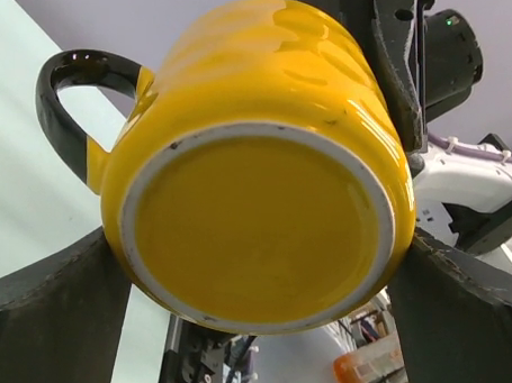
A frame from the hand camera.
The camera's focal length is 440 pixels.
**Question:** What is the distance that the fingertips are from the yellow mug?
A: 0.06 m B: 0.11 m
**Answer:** A

